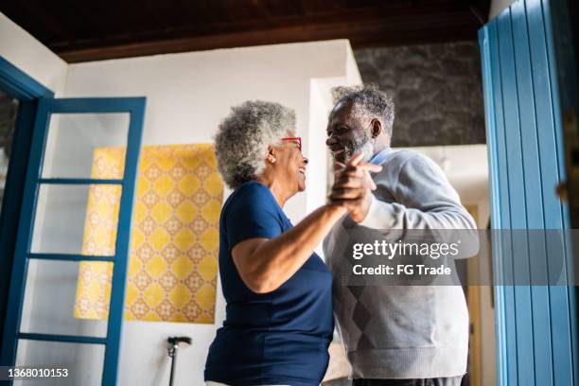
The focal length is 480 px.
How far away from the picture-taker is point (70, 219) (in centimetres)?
303

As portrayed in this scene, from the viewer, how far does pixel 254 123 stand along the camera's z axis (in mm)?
1375

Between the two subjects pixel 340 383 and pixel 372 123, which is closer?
pixel 372 123

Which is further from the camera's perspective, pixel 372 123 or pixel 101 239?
pixel 101 239

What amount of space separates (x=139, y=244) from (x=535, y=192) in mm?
2332

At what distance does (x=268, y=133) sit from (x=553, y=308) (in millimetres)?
1072

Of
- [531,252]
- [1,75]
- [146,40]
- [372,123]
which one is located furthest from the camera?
[146,40]

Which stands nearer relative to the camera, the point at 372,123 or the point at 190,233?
the point at 372,123

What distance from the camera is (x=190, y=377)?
2.69 m

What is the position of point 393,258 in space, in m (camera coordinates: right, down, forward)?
(0.25, 0.16, 1.17)

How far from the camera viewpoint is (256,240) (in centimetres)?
106

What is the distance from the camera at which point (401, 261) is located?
1.17 metres

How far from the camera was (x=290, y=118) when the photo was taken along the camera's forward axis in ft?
4.72

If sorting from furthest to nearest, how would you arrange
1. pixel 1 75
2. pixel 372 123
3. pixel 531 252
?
pixel 1 75, pixel 531 252, pixel 372 123

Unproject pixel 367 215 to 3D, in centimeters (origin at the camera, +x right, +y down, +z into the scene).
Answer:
(16, 4, 96)

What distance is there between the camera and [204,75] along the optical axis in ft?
10.1

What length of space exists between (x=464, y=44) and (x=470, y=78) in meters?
0.30

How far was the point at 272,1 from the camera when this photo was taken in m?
2.83

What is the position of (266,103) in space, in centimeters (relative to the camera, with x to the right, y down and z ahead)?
(-7, -27, 143)

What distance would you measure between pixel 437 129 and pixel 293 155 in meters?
3.21

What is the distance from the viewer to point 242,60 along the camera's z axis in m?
3.06

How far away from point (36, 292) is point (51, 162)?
84cm

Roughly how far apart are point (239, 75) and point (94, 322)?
1767 millimetres
